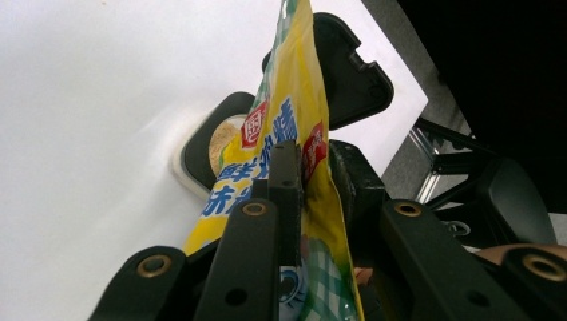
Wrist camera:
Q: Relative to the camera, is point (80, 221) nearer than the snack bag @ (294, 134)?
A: no
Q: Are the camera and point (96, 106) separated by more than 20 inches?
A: no
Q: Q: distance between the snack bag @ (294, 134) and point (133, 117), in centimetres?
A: Around 18.8 centimetres, point to point.
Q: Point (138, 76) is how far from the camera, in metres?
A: 0.251 metres, roughly.
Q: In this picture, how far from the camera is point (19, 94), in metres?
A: 0.212 metres or so.
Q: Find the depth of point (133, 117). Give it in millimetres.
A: Roughly 247 millimetres from the viewpoint.
